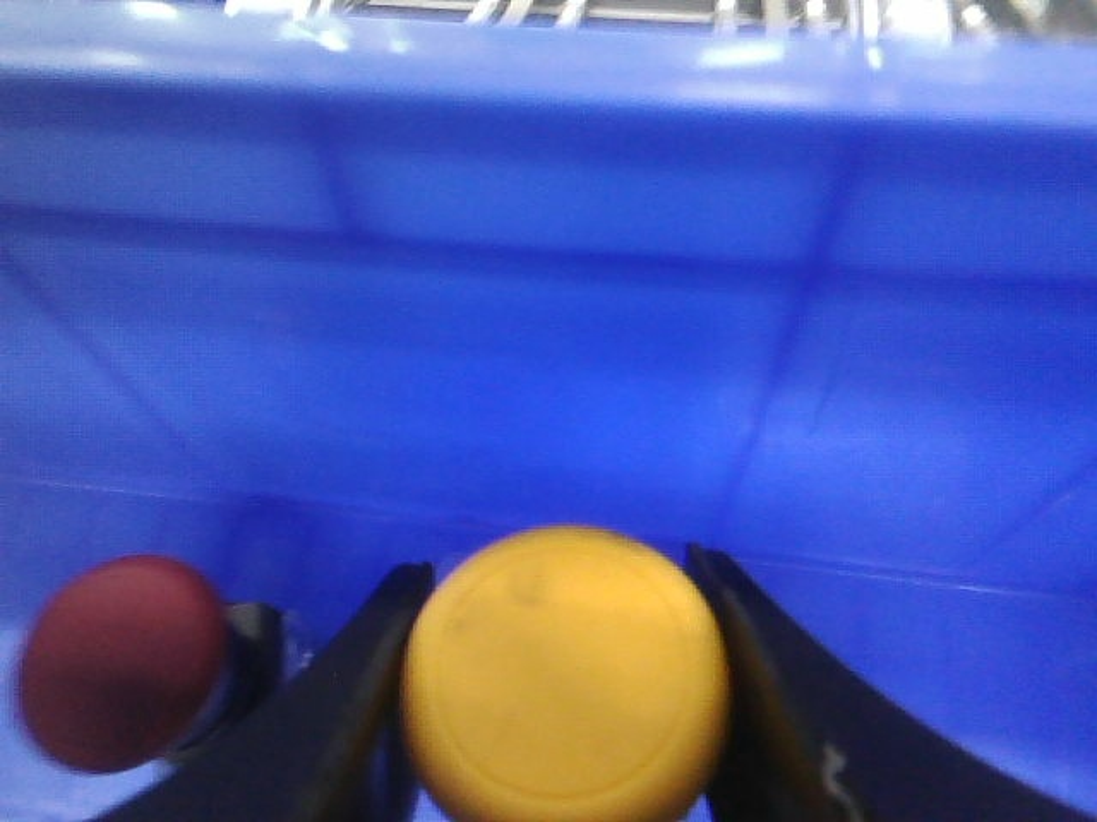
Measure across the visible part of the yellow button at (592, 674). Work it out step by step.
Physical size: about 3.5 cm
Edges: (403, 674), (729, 674)
Size in pixels = 729 - 403 = 326 px
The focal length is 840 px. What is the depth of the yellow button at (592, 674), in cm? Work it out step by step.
Distance = focal length * physical size / size in pixels = 840 * 3.5 / 326 = 9.0 cm
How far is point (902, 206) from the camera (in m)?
0.12
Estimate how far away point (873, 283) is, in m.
0.13
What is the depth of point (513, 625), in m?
0.09
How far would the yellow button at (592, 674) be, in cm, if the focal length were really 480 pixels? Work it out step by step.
Distance = focal length * physical size / size in pixels = 480 * 3.5 / 326 = 5.2 cm
